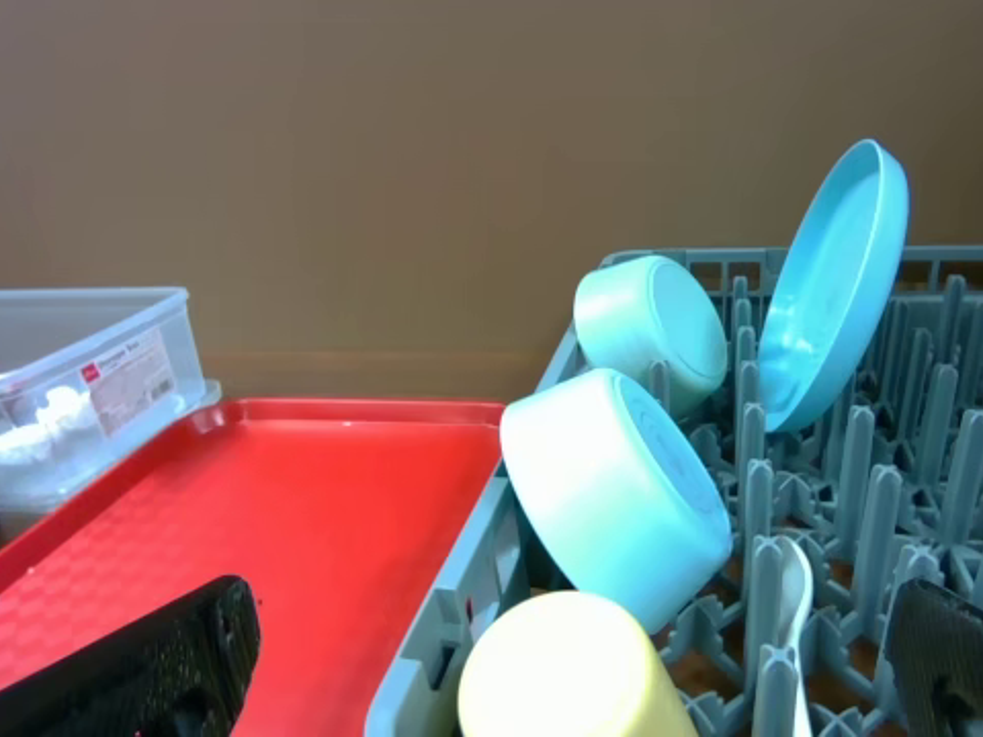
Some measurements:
- fingertip-to-yellow cup distance: 97 mm
